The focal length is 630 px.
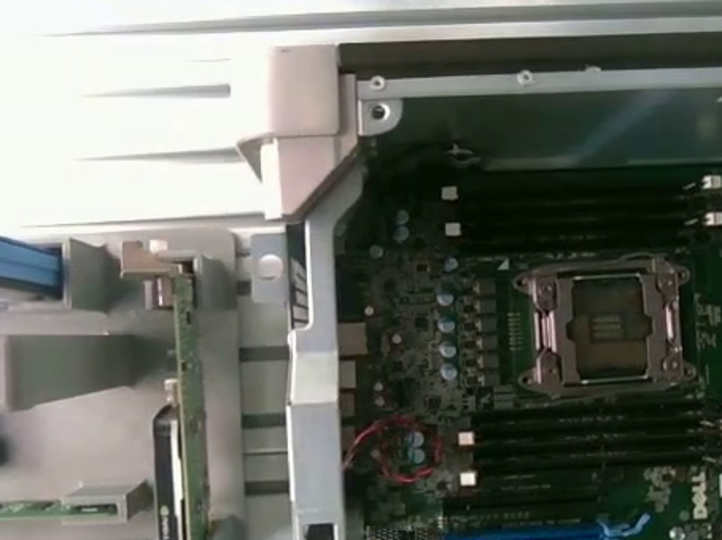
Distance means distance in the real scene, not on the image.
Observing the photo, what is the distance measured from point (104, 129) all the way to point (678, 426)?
380mm

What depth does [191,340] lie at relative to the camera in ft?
1.03

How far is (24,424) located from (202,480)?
0.12 m

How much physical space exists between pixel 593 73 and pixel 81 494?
0.33 meters

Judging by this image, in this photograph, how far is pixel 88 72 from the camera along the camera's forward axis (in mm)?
391

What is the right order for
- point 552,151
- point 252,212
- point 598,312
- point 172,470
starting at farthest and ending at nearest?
point 252,212
point 598,312
point 552,151
point 172,470

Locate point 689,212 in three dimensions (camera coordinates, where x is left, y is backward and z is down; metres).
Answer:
(-0.187, -0.354, -0.033)

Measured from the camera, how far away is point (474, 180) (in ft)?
1.17

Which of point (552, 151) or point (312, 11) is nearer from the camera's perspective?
point (552, 151)

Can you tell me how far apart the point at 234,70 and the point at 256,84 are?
0.042 feet

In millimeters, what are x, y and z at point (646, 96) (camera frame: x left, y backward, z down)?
(-114, -251, -69)

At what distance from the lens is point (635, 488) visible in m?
0.34

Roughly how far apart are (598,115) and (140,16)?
28.1cm

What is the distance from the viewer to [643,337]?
1.147 ft

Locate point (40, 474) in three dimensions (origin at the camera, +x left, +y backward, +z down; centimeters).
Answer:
(18.6, -35.7, 11.8)

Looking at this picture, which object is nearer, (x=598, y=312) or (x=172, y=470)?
(x=172, y=470)

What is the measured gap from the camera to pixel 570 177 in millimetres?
360

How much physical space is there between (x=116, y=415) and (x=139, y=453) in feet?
0.08

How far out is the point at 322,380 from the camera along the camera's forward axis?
20.9 cm

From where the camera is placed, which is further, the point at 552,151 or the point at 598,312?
the point at 598,312

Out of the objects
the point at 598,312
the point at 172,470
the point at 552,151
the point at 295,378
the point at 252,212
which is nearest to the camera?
the point at 295,378

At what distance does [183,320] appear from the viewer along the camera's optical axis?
29.9 centimetres

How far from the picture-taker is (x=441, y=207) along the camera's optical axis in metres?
0.36
